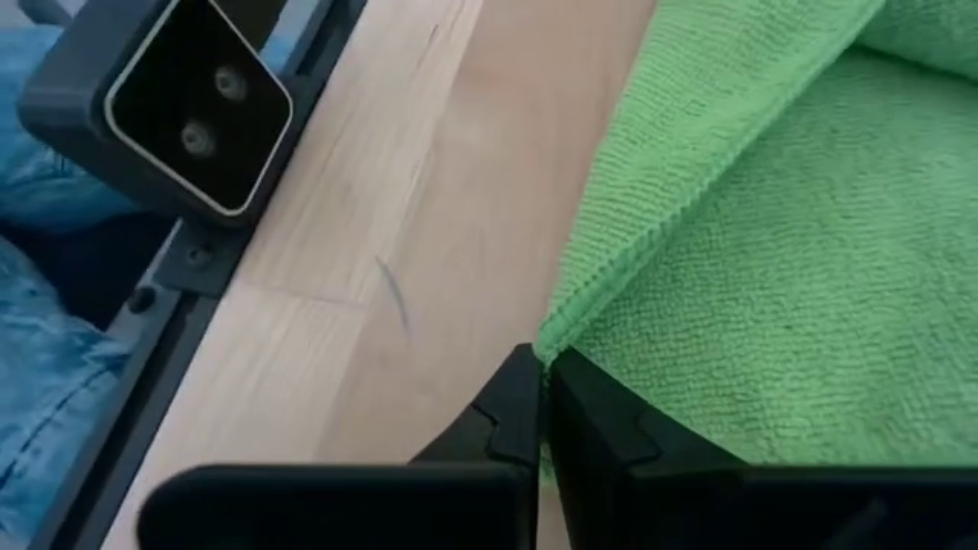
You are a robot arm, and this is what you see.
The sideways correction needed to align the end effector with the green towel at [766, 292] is 5 centimetres to the right.
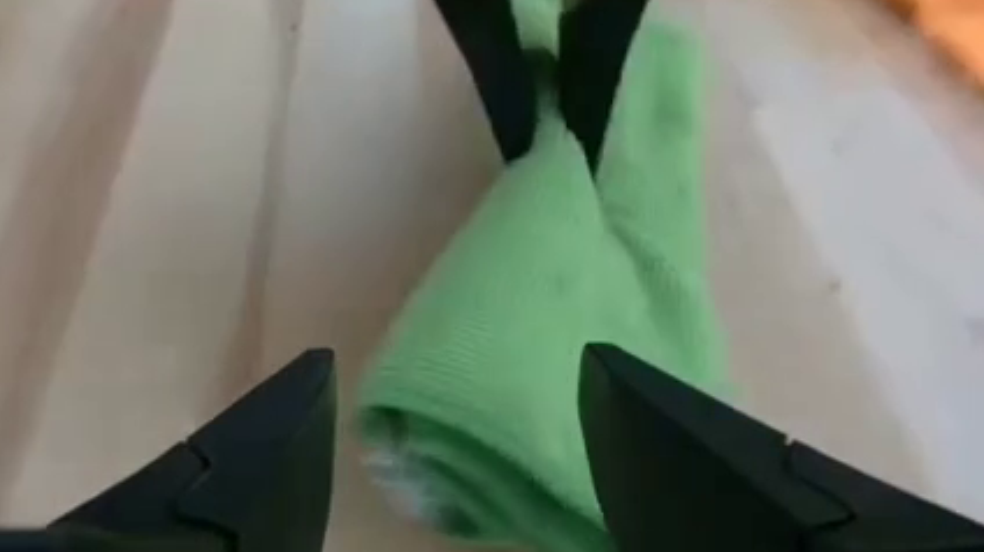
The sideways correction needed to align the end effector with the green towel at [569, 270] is 3 centimetres to the right.
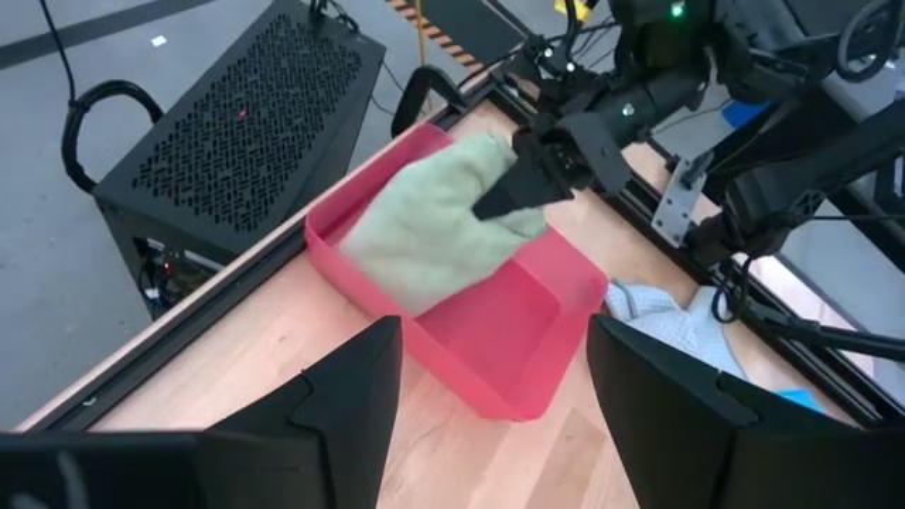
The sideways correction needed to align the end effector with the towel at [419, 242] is 4 centimetres to the left.
